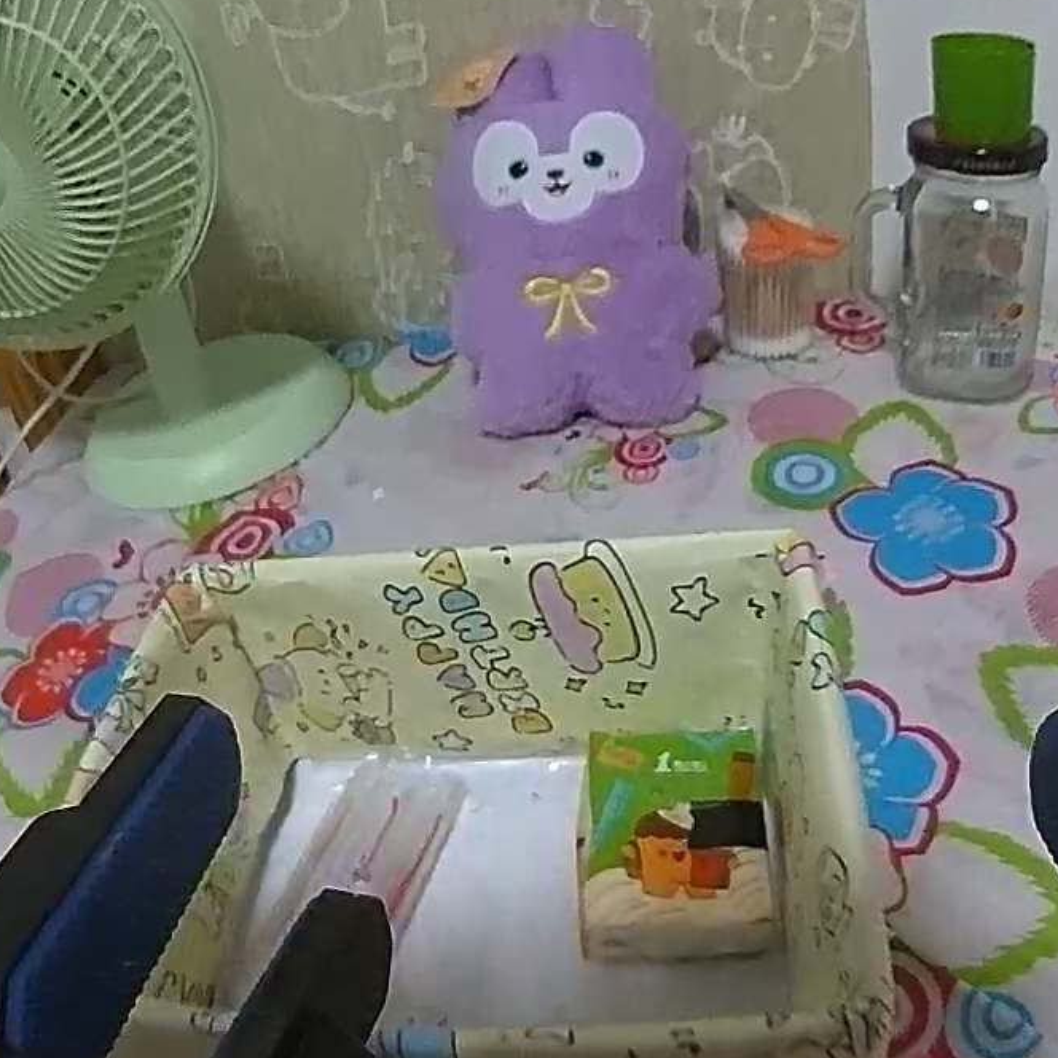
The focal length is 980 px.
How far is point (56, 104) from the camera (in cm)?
33.7
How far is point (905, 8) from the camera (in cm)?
52.6
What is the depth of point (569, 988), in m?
0.251
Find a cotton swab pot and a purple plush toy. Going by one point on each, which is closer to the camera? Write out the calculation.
Cotton swab pot: pixel (770, 293), depth ≈ 53.6 cm
Purple plush toy: pixel (563, 263), depth ≈ 48.4 cm
Depths: 48.4 < 53.6
Closer: purple plush toy
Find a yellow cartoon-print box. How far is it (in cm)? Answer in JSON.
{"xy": [800, 1028], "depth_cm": 15.4}
